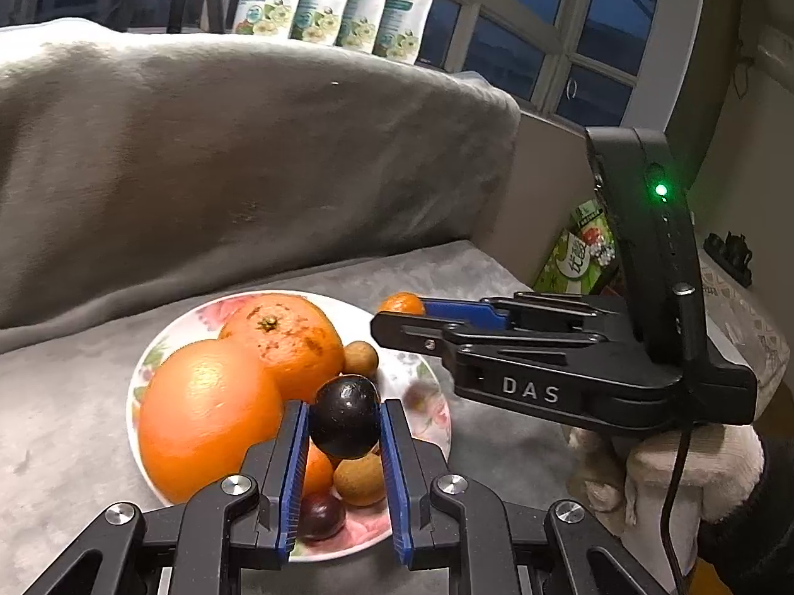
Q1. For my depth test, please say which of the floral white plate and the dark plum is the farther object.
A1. The floral white plate.

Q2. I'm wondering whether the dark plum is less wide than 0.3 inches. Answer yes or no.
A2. No.

